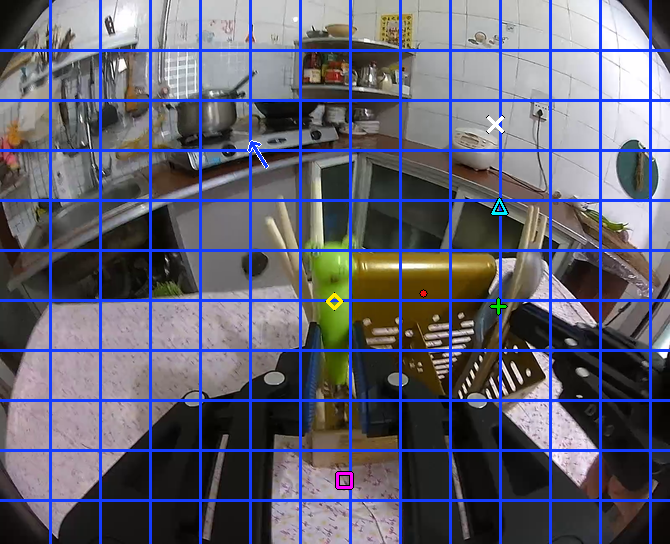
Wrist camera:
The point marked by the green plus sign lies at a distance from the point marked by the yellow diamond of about 127 millimeters.
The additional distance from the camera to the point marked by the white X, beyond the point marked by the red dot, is 950 millimeters.
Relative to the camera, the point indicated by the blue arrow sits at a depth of 818 millimeters.
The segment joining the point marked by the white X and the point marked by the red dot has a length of 1531 millimeters.
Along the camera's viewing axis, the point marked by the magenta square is 165 millimeters out.
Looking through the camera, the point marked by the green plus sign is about 159 millimeters away.
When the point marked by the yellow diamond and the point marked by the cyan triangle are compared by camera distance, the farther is the point marked by the cyan triangle.
